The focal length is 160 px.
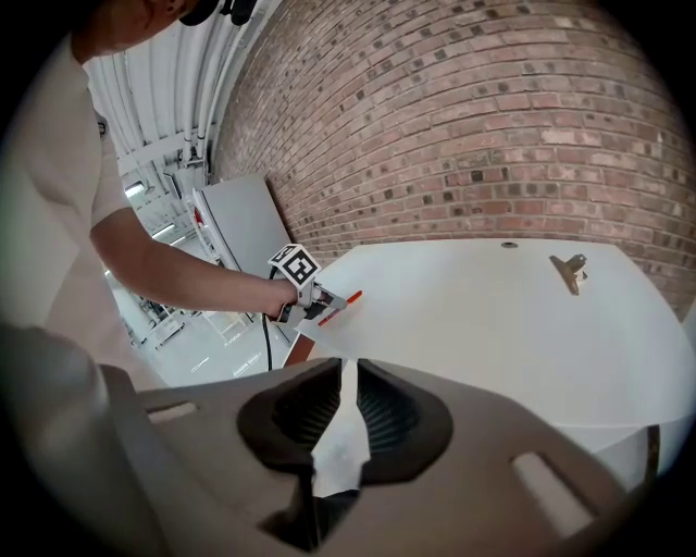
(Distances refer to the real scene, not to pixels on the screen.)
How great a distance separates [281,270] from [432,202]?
63.6 centimetres

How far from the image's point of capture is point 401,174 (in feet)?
2.011

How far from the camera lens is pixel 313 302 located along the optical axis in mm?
350

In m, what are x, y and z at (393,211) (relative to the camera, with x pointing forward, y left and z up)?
(0.738, -0.216, 0.312)

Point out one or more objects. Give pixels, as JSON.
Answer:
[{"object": "clip", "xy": [569, 267]}]

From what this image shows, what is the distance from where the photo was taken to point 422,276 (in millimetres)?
471

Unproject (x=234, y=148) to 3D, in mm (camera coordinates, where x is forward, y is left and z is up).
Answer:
(1355, 1287, 1460)

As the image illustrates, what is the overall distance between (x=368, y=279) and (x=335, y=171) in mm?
643

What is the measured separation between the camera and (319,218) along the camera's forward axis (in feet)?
3.616

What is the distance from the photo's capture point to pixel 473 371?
19.9cm

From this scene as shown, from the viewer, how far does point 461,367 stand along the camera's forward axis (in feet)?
0.703

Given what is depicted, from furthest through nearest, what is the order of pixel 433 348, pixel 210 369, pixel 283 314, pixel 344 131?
pixel 210 369
pixel 344 131
pixel 283 314
pixel 433 348

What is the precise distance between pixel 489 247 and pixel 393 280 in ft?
1.201

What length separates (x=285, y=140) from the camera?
0.886 meters

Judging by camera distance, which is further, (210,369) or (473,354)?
(210,369)

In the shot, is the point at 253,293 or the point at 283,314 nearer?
the point at 253,293

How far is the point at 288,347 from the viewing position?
1483 mm

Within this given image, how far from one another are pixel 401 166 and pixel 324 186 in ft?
1.619
